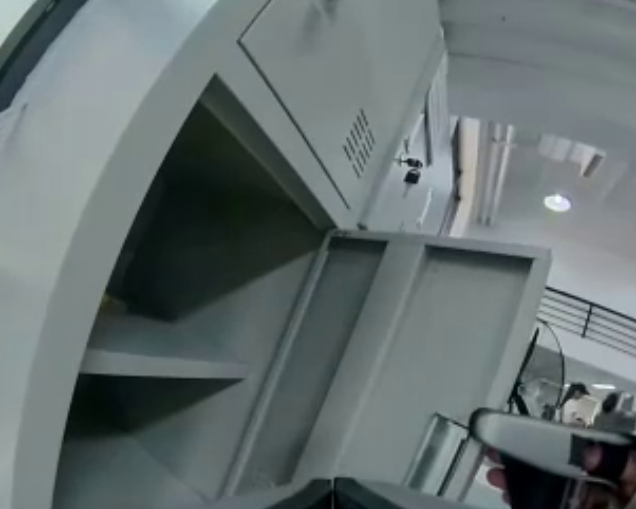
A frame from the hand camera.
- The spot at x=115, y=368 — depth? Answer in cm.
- around 22.6 centimeters
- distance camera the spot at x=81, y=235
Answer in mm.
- around 153 millimeters
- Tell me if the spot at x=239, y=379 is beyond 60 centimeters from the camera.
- no
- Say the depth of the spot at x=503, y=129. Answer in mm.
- around 4310 millimeters
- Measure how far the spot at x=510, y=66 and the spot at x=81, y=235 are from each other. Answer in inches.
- around 82.0 inches
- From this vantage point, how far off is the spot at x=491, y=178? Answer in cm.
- around 527.6 centimeters
